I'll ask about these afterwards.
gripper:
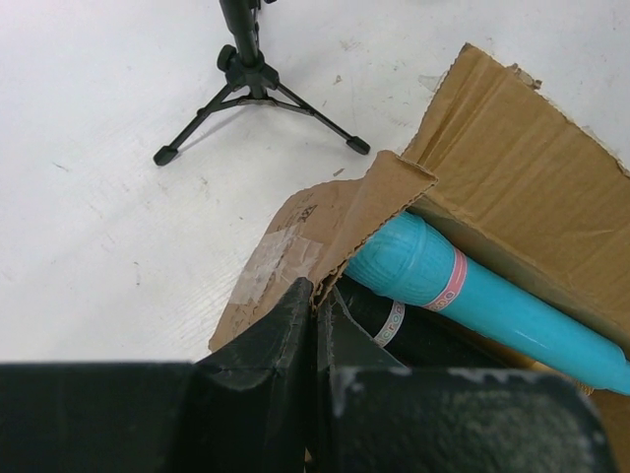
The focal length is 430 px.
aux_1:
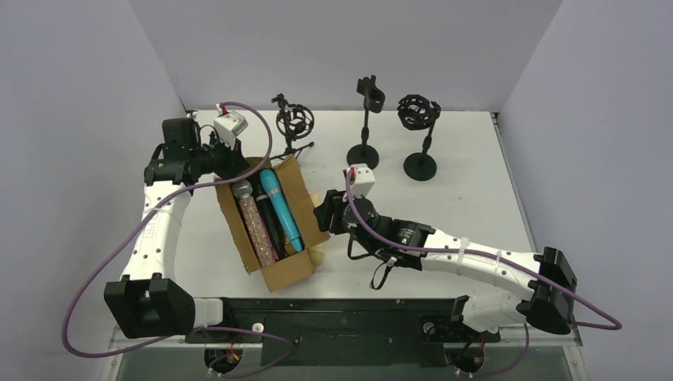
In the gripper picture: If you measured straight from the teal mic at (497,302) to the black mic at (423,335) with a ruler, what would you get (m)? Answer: 0.044m.
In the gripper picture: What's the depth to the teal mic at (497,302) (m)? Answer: 0.222m.
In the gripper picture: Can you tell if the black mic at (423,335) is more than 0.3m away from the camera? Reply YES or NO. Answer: NO.
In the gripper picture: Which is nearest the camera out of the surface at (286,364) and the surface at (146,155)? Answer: The surface at (286,364).
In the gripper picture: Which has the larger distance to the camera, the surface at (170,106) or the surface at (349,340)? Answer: The surface at (170,106).
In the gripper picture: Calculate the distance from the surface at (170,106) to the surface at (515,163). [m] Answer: 0.332m.
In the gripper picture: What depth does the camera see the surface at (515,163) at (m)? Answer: 0.185m.
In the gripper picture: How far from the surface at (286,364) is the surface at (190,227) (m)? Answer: 0.337m.
